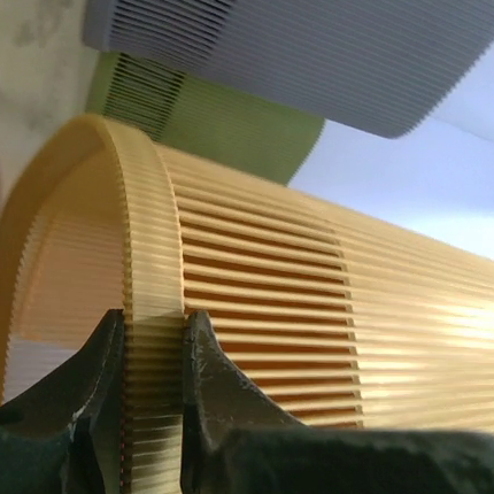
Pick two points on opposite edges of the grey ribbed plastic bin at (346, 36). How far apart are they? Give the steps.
Real size ≈ 31.3 cm
Edge pixels: (92, 47), (487, 47)
Apparent size = 487 − 92 = 395 px
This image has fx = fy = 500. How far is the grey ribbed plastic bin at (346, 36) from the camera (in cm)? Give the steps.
Depth = focal length × real size ÷ apparent size = 500 × 31.3 ÷ 395 = 39.6 cm
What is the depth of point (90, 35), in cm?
39.3
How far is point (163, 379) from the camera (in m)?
0.125
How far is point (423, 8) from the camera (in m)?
0.355
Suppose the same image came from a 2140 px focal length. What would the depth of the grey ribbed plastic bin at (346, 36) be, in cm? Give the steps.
Depth = focal length × real size ÷ apparent size = 2140 × 31.3 ÷ 395 = 169.6 cm
